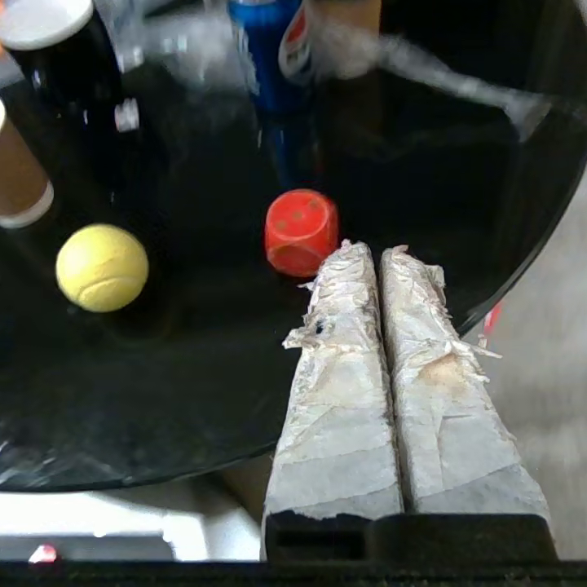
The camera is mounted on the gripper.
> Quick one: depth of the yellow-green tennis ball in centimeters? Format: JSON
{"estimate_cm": 37.7}
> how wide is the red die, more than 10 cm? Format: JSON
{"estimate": false}
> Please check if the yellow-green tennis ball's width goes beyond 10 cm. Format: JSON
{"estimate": false}
